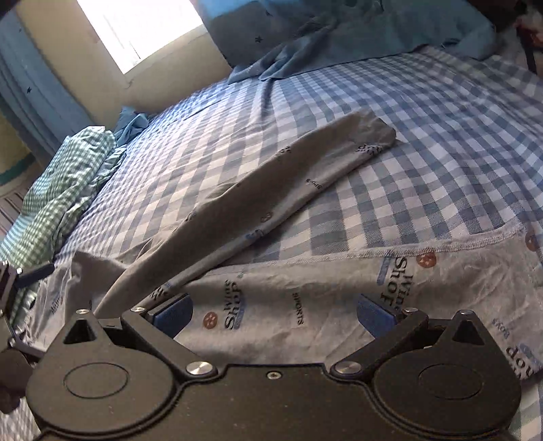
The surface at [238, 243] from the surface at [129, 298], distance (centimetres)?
Straight line: 14.2 cm.

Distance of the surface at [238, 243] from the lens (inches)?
Close to 10.5 in.

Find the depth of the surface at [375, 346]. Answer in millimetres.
About 65 mm from the camera.

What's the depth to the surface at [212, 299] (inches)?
9.6 in or so.

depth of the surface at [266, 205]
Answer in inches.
Its depth is about 11.2 in.

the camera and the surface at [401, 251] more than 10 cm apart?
yep

